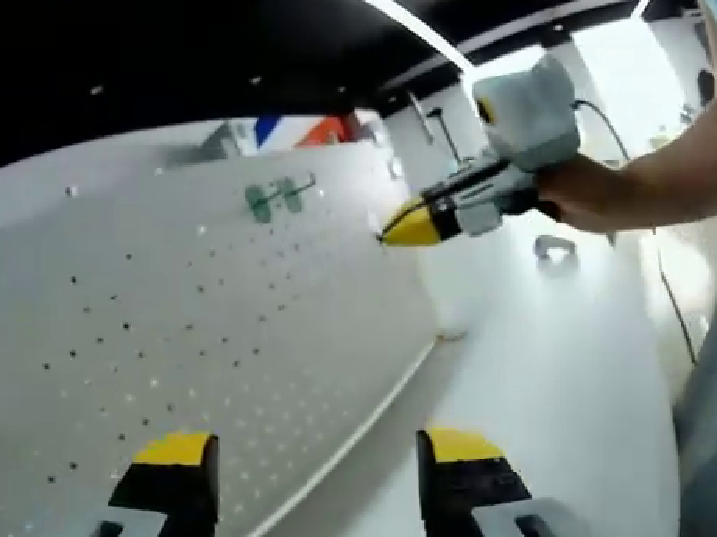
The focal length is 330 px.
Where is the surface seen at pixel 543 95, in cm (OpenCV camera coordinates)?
(12.7, -11.4, 17.4)

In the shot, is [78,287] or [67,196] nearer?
[78,287]

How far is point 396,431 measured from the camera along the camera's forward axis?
0.382 m

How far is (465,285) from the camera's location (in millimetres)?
812

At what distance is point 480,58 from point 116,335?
5.760 m

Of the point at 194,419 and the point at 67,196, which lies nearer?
the point at 194,419

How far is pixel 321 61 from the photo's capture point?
321.1cm

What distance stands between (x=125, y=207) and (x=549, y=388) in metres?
0.487

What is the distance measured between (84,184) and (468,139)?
5.111 metres

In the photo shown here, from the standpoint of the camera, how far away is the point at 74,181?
6.051ft

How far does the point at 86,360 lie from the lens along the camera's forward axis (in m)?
0.180

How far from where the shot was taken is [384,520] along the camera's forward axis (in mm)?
246

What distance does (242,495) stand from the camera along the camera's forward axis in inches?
9.99

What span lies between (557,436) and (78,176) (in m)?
3.059

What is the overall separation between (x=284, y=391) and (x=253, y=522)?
15.1cm

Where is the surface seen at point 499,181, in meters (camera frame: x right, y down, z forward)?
(0.106, -0.064, 0.224)

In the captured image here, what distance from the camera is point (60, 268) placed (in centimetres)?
17.5

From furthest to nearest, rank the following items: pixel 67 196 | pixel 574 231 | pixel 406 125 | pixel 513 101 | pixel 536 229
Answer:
pixel 406 125 → pixel 67 196 → pixel 536 229 → pixel 574 231 → pixel 513 101

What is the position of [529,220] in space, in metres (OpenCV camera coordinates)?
(0.706, -0.199, 1.225)

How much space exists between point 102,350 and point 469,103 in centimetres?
563.9

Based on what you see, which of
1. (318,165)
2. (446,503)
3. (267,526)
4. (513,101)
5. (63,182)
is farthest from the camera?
(63,182)

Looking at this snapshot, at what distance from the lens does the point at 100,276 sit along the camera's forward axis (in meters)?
0.201

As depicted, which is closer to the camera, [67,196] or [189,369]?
[189,369]
